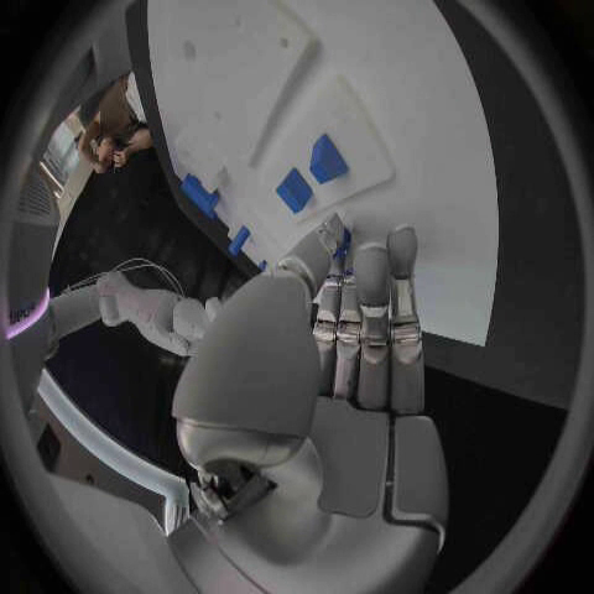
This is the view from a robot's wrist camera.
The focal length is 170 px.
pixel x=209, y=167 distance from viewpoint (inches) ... 6.2
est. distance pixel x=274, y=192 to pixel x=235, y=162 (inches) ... 2.0
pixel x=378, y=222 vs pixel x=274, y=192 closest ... pixel x=378, y=222
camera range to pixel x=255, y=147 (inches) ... 4.4
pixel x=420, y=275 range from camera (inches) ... 4.7
